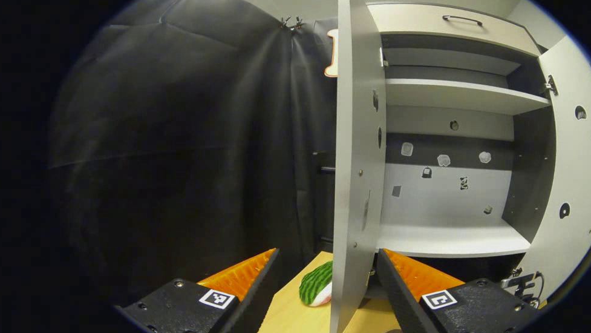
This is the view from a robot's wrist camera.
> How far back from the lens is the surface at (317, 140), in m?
0.825 meters
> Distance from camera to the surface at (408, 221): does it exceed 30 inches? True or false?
false
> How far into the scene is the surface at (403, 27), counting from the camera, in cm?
28.3 centimeters
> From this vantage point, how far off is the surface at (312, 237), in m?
0.863 meters
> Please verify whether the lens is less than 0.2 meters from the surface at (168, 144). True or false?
false
